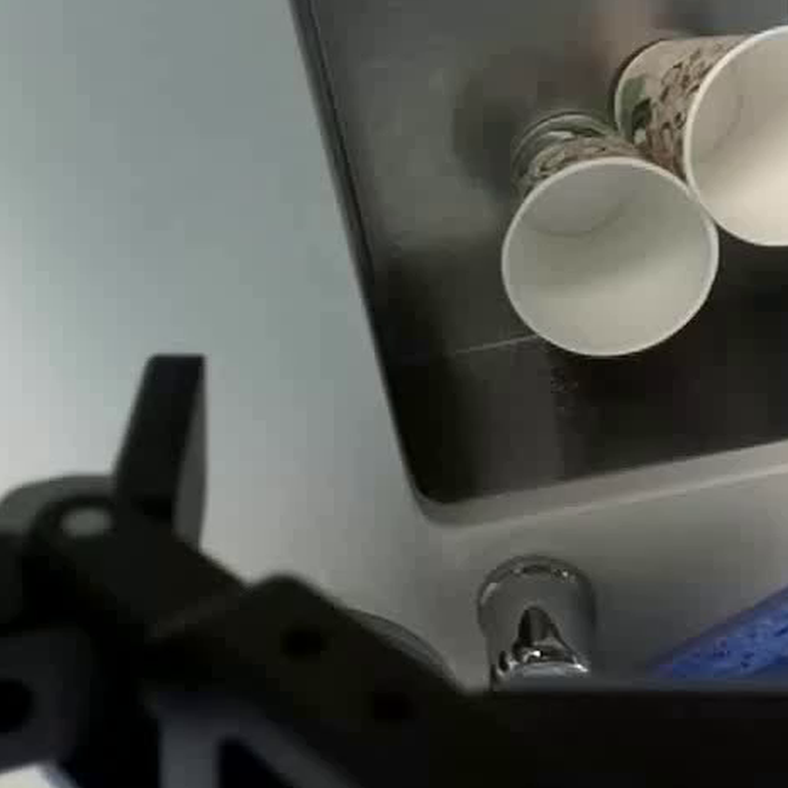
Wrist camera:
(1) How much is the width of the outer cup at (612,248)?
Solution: 90 millimeters.
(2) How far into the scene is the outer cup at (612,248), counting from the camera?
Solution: 540 millimeters.
